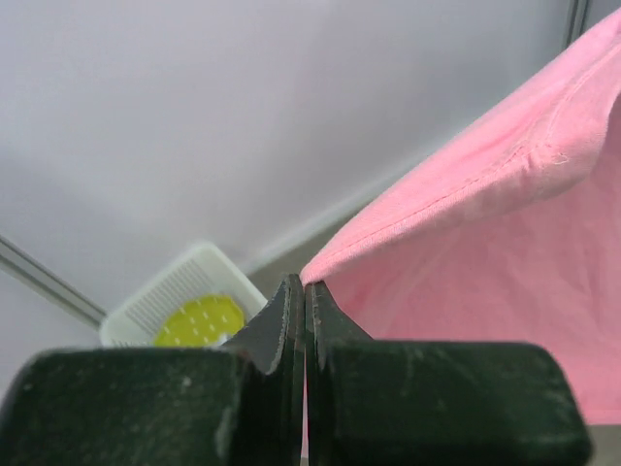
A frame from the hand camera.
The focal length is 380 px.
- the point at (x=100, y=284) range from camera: 73.5 centimetres
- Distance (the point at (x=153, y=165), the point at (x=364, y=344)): 68.2 centimetres
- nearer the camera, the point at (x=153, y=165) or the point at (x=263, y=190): The point at (x=153, y=165)
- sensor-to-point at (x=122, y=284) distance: 75.7 centimetres
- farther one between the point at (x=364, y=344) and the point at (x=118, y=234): The point at (x=118, y=234)
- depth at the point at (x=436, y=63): 76.7 centimetres
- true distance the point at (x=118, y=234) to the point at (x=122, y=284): 12.3 centimetres
